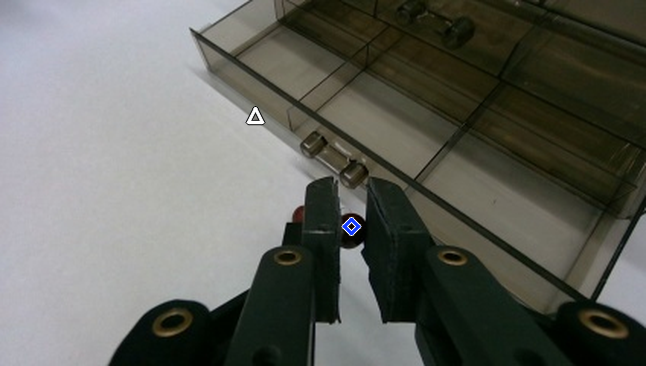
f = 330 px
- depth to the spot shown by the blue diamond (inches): 3.6
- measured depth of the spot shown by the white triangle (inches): 7.6
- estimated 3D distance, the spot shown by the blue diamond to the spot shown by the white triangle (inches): 4.9
